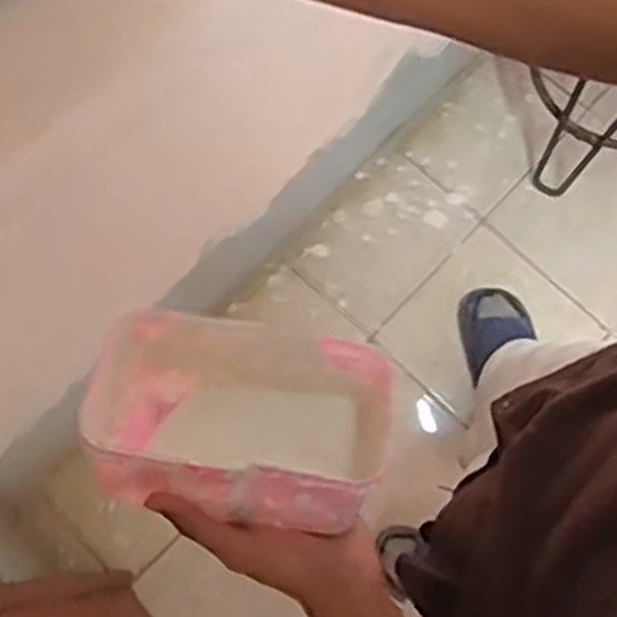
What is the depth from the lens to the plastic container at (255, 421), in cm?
59.4
